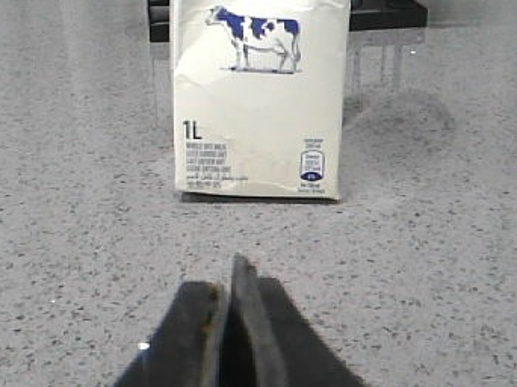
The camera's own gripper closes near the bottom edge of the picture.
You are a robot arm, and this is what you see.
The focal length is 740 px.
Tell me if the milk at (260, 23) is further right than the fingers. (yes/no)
yes

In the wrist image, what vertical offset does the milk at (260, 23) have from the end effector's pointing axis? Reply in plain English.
In the gripper frame, the vertical correction needed to align with the milk at (260, 23) is 0.019 metres up.

